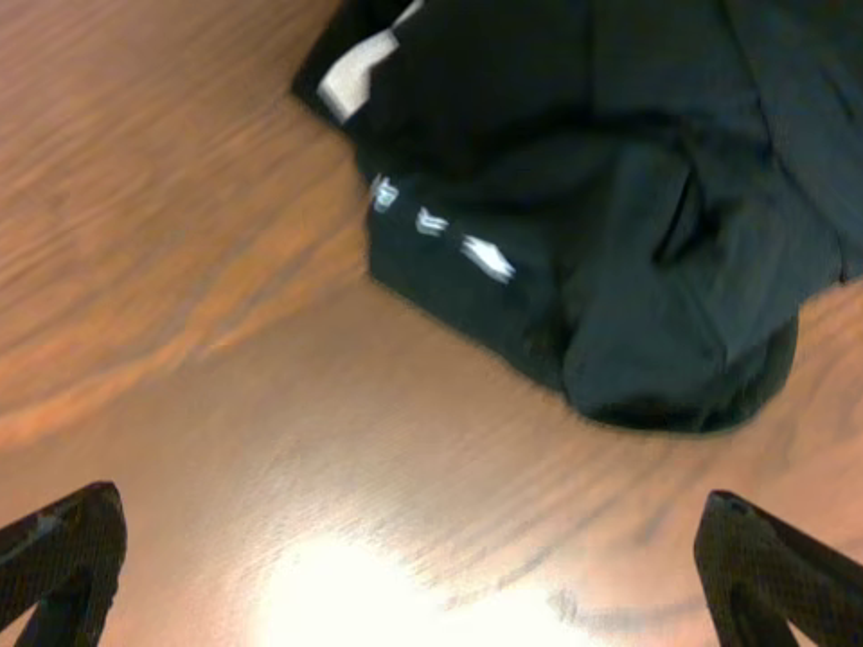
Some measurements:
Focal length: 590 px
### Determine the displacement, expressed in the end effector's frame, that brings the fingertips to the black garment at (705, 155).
Right 96 mm, up 42 mm, forward 124 mm

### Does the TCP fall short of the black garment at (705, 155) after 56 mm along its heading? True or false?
True

